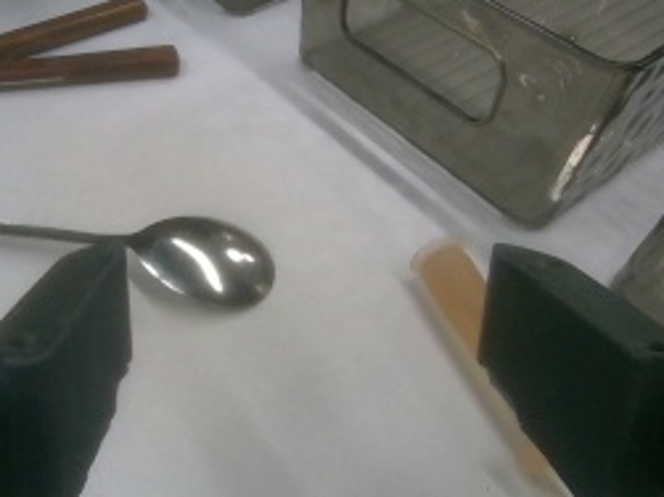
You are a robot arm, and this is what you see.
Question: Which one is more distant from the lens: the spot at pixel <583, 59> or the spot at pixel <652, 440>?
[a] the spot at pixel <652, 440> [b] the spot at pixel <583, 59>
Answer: b

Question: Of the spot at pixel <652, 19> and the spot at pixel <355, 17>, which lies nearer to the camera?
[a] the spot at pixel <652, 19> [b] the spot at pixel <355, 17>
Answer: b

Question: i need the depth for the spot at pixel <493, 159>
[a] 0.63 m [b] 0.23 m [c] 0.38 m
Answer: b

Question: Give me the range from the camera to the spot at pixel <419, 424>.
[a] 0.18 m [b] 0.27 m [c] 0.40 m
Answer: a

